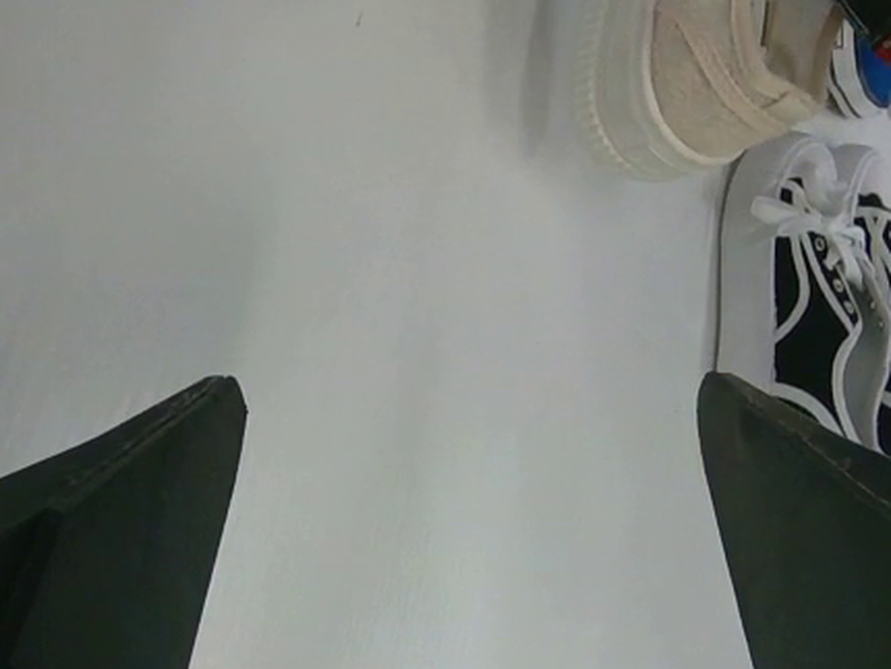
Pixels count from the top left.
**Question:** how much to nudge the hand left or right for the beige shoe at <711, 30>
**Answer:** right by 9.3 cm

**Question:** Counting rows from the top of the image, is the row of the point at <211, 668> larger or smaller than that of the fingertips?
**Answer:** larger

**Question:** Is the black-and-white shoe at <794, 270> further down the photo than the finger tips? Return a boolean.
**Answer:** false

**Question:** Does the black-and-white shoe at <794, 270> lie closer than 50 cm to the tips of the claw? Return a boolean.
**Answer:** true

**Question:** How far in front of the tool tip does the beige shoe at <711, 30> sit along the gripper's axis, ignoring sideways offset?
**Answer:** 19.5 cm

